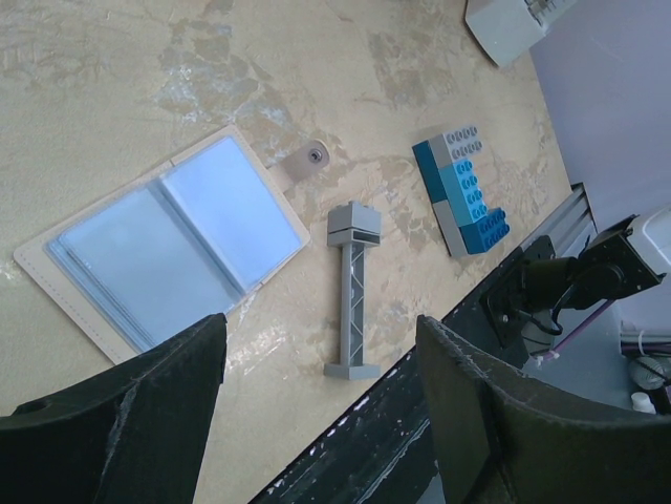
<question>In this picture, how far from the camera is the point at (x=324, y=192)?</question>
<answer>34.5 cm.</answer>
<question>How far into the scene is the point at (x=433, y=272), counting from the camera?</question>
<answer>42.7 cm.</answer>
<question>Where along the depth axis is the point at (x=529, y=155), counting from the camera?</question>
<answer>60.7 cm.</answer>
<question>I'd like to know which is nearer the camera: the point at (x=358, y=131) or the point at (x=495, y=131).</question>
<answer>The point at (x=358, y=131).</answer>
<question>Guess how far the point at (x=113, y=465) is from the lens.</question>
<answer>7.3 cm.</answer>
<question>depth from camera for the point at (x=56, y=364)</question>
<answer>21.4 cm.</answer>
